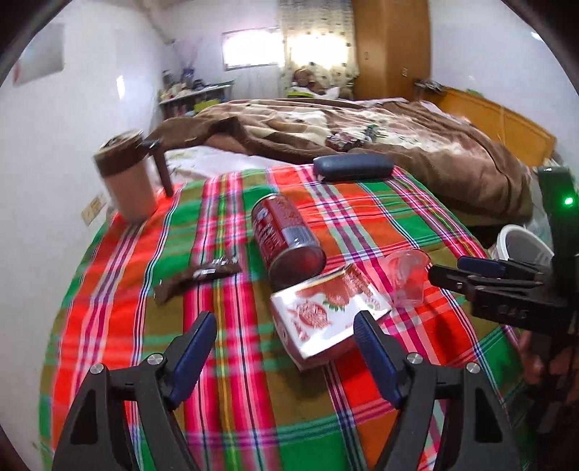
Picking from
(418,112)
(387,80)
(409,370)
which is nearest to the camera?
(409,370)

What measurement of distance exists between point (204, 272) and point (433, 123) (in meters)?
1.552

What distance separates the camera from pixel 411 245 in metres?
0.224

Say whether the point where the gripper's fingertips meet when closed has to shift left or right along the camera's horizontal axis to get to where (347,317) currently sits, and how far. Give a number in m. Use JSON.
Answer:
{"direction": "right", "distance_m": 0.040}

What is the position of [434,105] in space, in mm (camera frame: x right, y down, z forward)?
(1197, -1212, 1211)

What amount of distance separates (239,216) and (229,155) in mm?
450

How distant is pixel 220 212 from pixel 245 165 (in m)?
0.326

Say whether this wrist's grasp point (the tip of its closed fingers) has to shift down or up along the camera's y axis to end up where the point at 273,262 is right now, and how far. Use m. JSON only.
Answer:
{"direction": "up", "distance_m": 0.029}

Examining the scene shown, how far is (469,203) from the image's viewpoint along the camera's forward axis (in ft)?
1.919

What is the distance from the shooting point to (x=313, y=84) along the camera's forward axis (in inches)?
73.76

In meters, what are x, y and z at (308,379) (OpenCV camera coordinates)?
(0.015, 0.087, 0.138)

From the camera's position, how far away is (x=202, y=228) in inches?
10.35

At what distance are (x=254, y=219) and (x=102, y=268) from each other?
0.221 m

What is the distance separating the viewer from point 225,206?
0.294 m

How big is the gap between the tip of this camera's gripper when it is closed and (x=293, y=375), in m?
0.052

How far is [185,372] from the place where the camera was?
0.236 feet

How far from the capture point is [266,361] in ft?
0.490

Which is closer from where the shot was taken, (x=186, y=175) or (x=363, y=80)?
(x=186, y=175)

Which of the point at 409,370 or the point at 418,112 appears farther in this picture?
the point at 418,112

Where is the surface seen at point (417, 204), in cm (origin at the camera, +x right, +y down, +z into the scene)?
(19.1, -7.3, 28.2)

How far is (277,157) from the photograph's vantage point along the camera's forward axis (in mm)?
556

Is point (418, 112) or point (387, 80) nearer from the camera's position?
point (418, 112)

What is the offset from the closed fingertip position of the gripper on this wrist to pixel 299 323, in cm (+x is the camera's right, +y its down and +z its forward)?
(0.8, 0.8, 0.3)

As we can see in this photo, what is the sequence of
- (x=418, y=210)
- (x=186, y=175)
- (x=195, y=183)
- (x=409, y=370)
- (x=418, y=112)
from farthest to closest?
1. (x=418, y=112)
2. (x=186, y=175)
3. (x=195, y=183)
4. (x=418, y=210)
5. (x=409, y=370)

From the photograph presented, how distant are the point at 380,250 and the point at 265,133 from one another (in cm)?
65.1

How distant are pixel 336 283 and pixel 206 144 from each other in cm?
74.1

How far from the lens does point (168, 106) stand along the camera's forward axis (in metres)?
1.669
